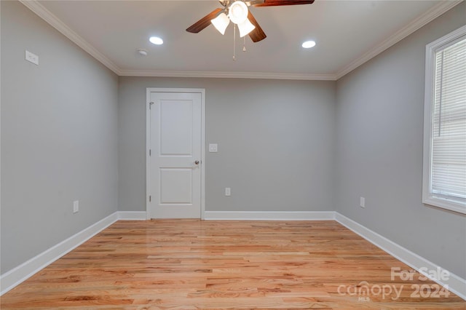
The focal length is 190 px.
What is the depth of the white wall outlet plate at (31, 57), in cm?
169.8
